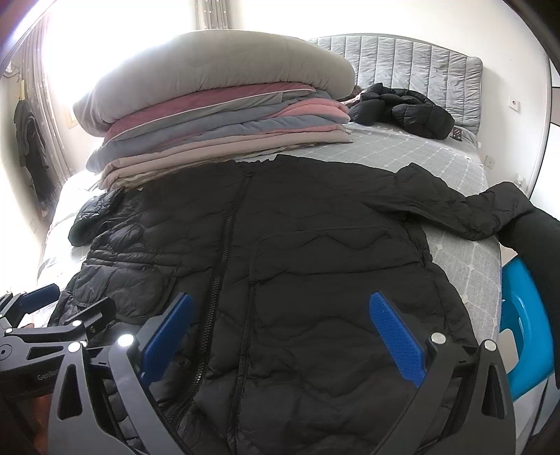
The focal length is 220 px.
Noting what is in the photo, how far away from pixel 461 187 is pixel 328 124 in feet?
1.51

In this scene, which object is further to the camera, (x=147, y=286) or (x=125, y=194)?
(x=125, y=194)

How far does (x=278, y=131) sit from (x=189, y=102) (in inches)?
11.40

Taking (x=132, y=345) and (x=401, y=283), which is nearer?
(x=132, y=345)

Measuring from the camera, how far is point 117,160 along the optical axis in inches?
20.04

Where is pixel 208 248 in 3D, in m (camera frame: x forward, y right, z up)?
(0.300, -0.104, -0.020)

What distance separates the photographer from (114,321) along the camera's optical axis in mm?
188

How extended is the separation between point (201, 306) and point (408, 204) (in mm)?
362

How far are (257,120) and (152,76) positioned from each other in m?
0.36

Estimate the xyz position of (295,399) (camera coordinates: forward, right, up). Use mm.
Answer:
(140, 11, -136)

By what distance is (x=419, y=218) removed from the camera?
1.111 feet

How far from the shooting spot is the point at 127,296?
213 millimetres

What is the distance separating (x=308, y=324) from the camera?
0.20m

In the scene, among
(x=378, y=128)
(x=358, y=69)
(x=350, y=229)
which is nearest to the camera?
(x=350, y=229)

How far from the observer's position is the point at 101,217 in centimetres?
37.1

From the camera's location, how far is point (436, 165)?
53.8cm

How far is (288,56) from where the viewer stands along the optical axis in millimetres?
473
